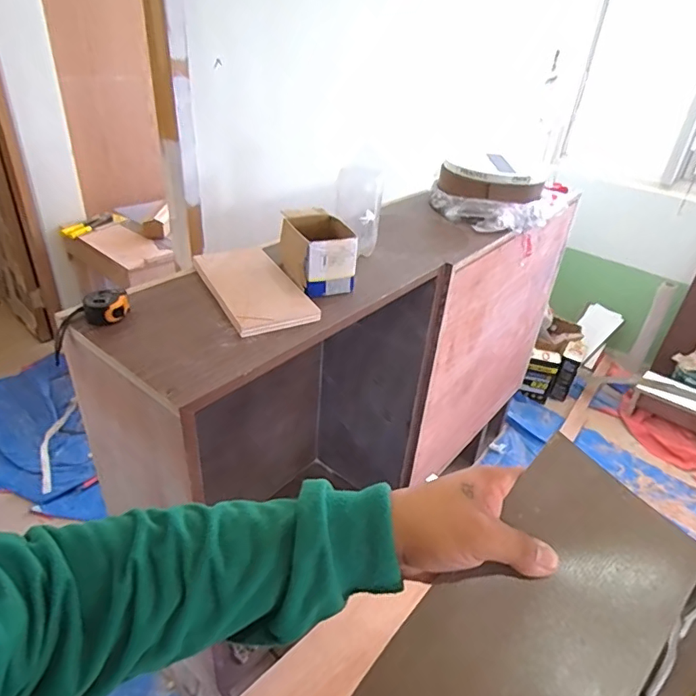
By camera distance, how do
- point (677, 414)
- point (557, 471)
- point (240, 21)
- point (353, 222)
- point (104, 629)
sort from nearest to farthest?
1. point (104, 629)
2. point (557, 471)
3. point (353, 222)
4. point (240, 21)
5. point (677, 414)

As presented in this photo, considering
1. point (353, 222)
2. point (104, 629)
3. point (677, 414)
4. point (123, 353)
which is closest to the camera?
point (104, 629)

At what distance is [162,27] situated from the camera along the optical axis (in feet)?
3.591

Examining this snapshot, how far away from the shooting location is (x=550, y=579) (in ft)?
1.093

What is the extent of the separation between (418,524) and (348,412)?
109.8 cm

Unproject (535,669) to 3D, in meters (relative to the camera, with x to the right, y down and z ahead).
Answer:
(0.110, 0.189, 0.302)

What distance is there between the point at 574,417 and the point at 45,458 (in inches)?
89.40

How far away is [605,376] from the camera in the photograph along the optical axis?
2.600 metres

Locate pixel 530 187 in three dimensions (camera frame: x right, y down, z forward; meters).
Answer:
(0.469, -0.412, 1.311)

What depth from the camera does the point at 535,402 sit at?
2.461m

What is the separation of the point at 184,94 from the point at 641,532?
47.91 inches

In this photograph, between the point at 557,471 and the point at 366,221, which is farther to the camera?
the point at 366,221

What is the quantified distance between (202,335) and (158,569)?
0.485 m

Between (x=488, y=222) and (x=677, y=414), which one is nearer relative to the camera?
(x=488, y=222)

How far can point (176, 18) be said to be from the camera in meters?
1.074

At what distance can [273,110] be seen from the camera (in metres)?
1.363

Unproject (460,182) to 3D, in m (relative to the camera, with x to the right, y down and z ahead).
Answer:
(0.292, -0.428, 1.320)

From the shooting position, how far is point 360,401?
1.404m

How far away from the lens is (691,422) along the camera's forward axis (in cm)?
233.8

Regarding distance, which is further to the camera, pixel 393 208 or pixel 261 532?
pixel 393 208

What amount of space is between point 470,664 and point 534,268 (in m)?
1.441

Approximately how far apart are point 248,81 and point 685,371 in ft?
7.594

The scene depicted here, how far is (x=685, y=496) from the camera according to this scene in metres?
2.042
